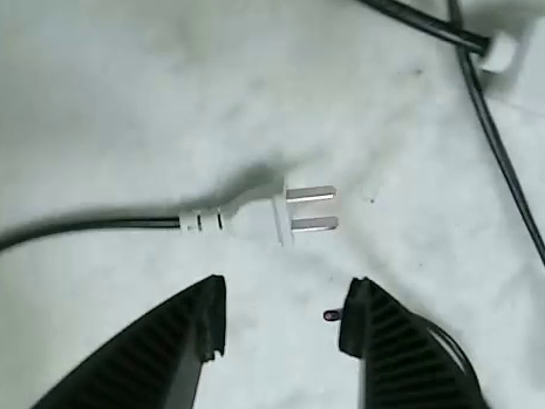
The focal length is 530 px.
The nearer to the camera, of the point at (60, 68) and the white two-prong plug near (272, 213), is the point at (60, 68).
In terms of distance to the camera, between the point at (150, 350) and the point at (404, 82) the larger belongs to the point at (404, 82).
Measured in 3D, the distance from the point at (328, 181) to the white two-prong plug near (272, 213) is 22 millimetres.
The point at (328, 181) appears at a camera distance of 184 millimetres.
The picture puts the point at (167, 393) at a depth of 91 millimetres.
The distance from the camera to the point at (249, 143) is 175 millimetres.
